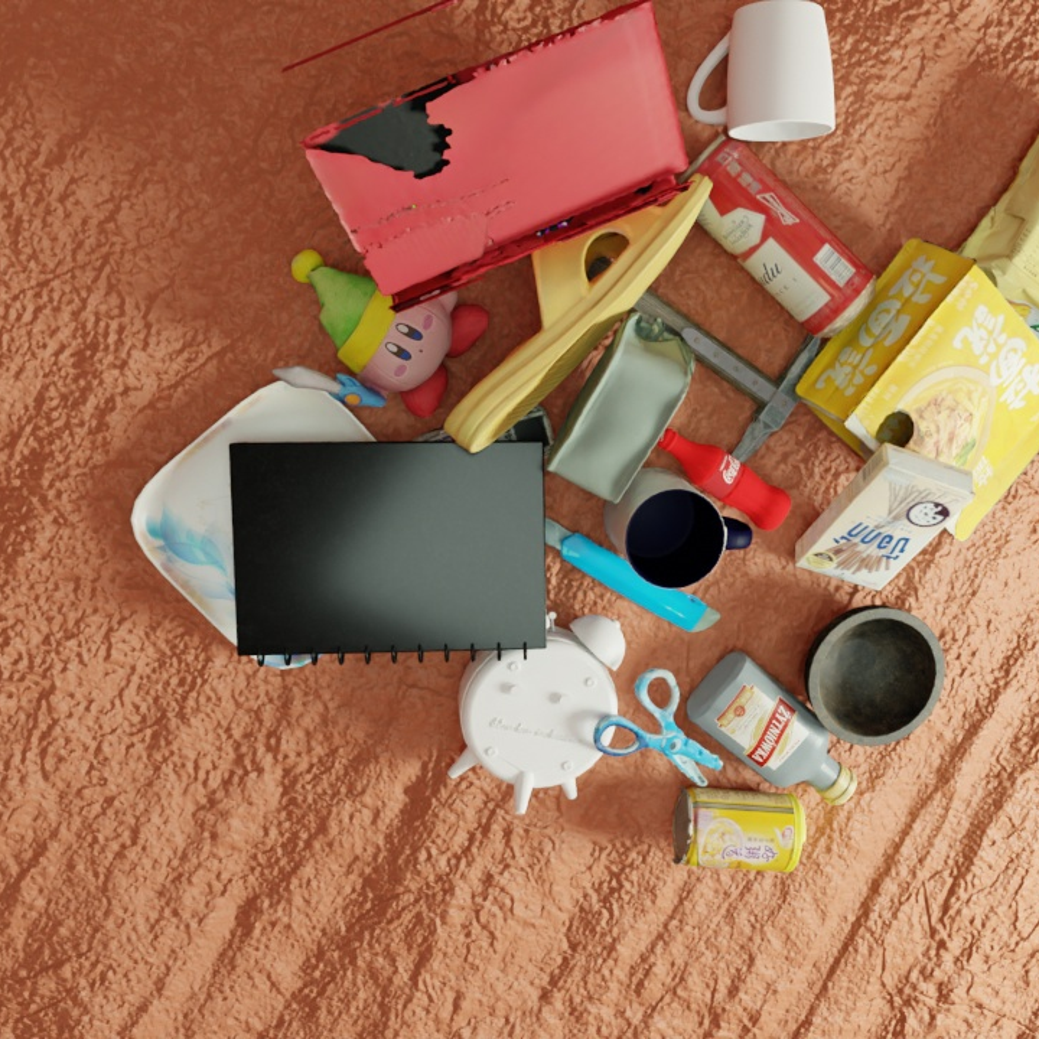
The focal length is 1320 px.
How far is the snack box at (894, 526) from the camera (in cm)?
107.4
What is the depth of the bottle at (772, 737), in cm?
113.4
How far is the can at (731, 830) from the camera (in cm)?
113.1
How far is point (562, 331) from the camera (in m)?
0.927
